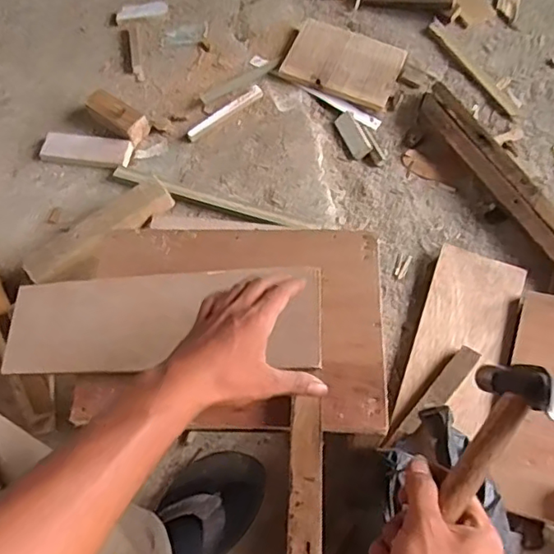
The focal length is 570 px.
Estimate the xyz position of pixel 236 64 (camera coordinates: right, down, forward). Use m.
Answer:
(-0.076, -0.398, 1.069)

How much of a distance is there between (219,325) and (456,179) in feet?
2.053

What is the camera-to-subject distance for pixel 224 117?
101.0 cm

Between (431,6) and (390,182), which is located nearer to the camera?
(390,182)

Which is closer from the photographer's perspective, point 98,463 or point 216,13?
point 98,463

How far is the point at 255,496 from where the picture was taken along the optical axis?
717 millimetres

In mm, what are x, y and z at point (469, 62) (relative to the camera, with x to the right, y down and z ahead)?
(358, -399, 1058)

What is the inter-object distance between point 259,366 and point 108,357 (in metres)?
0.227

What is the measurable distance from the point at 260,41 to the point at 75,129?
1.273ft

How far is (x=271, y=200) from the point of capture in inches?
36.98

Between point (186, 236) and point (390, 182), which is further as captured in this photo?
point (390, 182)

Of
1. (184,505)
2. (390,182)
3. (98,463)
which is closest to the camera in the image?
(98,463)

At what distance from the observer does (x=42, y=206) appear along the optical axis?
0.953 meters

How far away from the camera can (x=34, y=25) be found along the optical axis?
1156mm

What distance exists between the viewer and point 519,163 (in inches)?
37.15

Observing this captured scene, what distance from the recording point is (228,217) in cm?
93.5

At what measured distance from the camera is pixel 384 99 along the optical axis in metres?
1.022

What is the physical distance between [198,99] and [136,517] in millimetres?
722

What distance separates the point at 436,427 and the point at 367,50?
0.720 meters

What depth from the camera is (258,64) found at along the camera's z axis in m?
1.064

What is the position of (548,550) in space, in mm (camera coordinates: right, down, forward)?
(330, 332, 693)

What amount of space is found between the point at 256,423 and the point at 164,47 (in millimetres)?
804

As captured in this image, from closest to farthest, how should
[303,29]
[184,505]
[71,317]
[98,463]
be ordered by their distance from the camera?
[98,463], [71,317], [184,505], [303,29]
